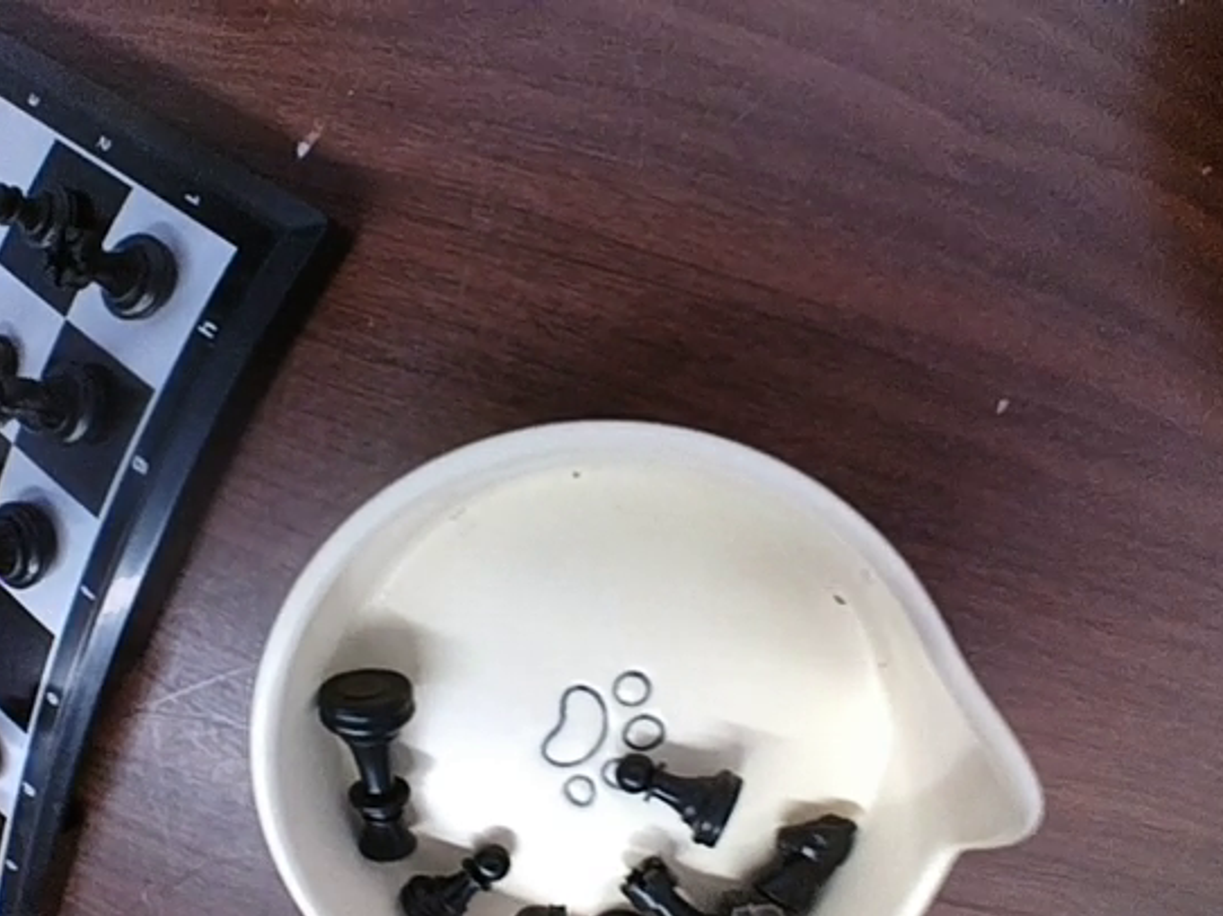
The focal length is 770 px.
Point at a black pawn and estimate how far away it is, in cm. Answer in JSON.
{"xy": [707, 799], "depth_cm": 13.9}
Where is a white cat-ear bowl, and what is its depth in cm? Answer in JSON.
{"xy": [551, 558], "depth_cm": 14.2}
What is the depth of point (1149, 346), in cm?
14.6
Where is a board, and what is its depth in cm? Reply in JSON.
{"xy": [16, 659], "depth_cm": 13.9}
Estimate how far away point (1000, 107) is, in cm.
13.9
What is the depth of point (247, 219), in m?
0.13
